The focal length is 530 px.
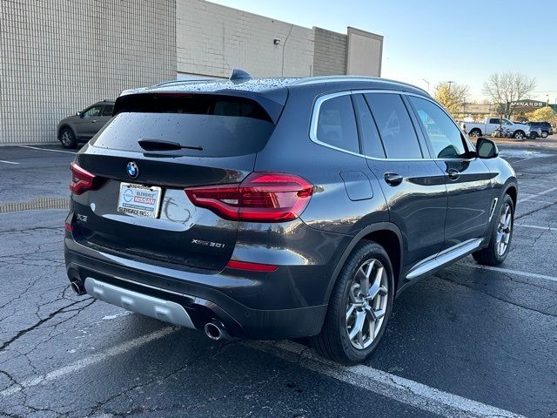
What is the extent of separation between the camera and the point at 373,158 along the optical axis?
11.9 feet

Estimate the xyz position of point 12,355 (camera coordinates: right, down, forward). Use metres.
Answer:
(-1.81, 1.00, 3.61)

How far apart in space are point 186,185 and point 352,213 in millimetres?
1031

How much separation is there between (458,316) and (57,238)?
195 inches

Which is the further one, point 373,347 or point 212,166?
point 373,347

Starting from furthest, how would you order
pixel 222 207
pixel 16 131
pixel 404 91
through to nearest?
pixel 16 131
pixel 404 91
pixel 222 207

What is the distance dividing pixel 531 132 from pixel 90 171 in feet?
177

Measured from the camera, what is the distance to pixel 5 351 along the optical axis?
144 inches

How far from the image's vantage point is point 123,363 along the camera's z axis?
3533mm

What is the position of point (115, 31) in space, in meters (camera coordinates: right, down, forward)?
(-6.84, -7.43, 22.16)

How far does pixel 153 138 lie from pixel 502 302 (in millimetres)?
3575

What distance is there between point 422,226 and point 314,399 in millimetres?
1678

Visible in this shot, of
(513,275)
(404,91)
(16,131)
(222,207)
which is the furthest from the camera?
(16,131)

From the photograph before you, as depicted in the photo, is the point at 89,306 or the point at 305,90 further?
the point at 89,306

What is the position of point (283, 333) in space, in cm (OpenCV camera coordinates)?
(3, 72, 303)

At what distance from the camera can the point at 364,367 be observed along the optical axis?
141 inches

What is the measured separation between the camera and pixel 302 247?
2.95 meters

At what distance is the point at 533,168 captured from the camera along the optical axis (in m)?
20.2

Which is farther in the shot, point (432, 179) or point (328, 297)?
point (432, 179)

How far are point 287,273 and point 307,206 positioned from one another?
0.39 metres

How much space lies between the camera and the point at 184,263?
3023mm

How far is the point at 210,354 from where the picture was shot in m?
3.69

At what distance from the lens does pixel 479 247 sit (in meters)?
5.44
